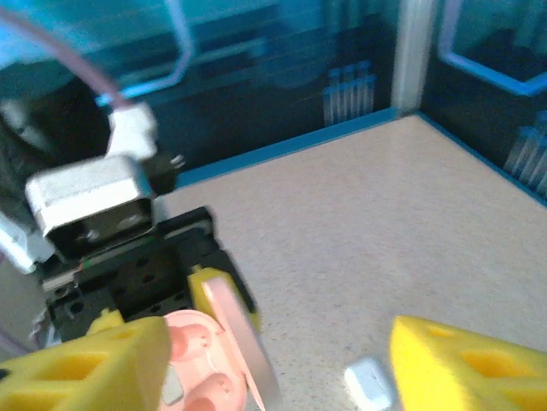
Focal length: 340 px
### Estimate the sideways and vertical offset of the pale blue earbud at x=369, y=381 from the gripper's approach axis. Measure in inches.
4.4 inches to the right, 11.3 inches down

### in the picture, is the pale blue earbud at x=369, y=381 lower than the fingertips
yep

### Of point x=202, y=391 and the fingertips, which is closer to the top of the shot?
the fingertips

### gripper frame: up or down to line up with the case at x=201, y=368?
down

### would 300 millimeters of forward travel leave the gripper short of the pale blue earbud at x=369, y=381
nope

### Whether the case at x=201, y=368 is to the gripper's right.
nope

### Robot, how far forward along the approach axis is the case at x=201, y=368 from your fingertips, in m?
0.036 meters

